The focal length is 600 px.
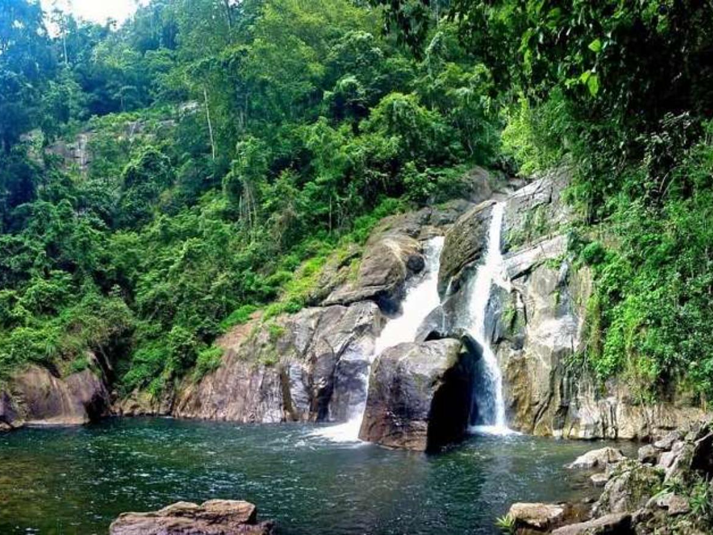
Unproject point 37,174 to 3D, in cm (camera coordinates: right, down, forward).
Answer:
(-2008, -588, 3786)

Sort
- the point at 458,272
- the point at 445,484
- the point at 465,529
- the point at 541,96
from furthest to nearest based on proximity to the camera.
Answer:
the point at 458,272, the point at 445,484, the point at 465,529, the point at 541,96

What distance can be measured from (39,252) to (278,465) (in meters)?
23.2

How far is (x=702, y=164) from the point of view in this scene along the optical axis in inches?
495

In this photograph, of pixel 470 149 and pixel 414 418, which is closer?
pixel 414 418

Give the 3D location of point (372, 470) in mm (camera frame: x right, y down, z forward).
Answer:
(365, 4710, 13962)

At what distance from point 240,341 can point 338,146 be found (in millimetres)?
12117

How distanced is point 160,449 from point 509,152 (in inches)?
931

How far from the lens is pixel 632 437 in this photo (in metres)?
15.7

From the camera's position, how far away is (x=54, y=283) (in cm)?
3027

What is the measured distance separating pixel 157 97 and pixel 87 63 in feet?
35.1

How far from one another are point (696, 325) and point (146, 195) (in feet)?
122

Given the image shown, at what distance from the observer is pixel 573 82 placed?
15.9 ft

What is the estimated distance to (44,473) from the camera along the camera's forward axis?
49.7 feet

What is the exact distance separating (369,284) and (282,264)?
7493 mm

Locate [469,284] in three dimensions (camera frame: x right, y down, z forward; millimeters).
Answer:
(4299, 643, 22839)

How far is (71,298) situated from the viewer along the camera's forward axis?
3060 cm

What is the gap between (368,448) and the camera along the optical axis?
16548mm

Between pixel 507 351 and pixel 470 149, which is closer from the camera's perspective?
pixel 507 351

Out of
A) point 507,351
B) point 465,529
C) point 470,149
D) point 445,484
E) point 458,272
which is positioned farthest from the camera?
point 470,149

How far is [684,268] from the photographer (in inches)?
531

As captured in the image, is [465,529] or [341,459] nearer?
[465,529]

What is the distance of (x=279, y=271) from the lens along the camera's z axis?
3077cm
